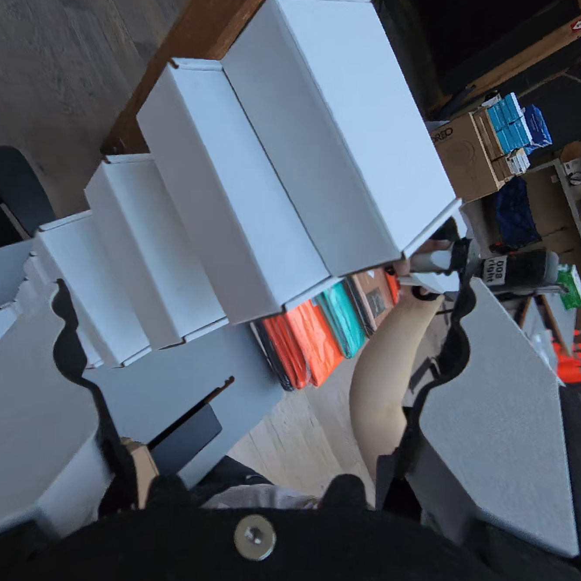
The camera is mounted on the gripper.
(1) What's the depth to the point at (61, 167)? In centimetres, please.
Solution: 155.0 centimetres, roughly.
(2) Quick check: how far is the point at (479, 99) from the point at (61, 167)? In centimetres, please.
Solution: I get 518.0 centimetres.
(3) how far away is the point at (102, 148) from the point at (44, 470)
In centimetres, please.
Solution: About 198.6 centimetres, straight-line.
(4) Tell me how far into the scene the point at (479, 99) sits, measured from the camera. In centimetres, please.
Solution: The camera is 482.6 centimetres from the point at (479, 99).
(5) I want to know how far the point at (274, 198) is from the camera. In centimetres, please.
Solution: Roughly 21.8 centimetres.
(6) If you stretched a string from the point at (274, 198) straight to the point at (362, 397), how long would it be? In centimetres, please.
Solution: Roughly 49.7 centimetres in a straight line.
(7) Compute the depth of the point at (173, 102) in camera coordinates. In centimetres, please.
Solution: Depth: 19.7 centimetres.
